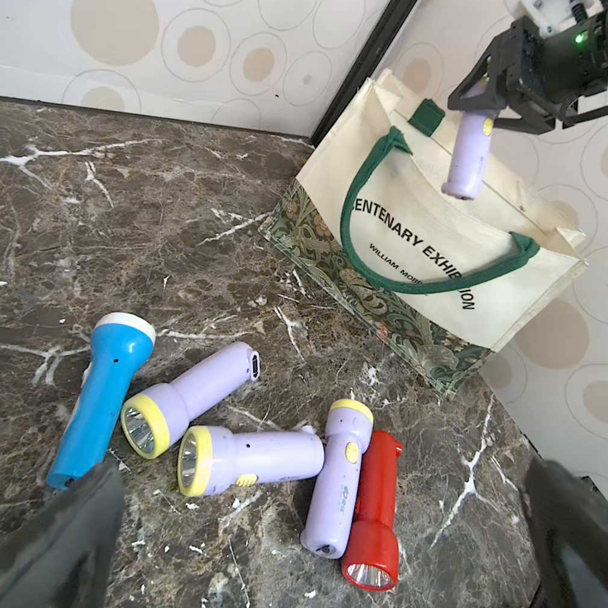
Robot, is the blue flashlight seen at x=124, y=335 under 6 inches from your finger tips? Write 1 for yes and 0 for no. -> 0
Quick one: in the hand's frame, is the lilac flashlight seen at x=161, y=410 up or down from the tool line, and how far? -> Down: 5.6 inches
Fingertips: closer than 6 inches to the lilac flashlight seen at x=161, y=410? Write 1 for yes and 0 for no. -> 0
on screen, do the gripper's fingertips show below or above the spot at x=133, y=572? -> Above
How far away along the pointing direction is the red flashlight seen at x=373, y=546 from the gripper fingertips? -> About 5.0 inches
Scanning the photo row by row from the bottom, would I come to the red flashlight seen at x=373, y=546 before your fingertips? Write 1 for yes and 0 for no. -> 1
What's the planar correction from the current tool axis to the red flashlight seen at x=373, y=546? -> Right: 1.6 inches, down: 9.9 inches
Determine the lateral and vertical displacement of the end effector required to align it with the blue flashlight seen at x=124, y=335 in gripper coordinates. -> Left: 6.1 inches, down: 4.2 inches
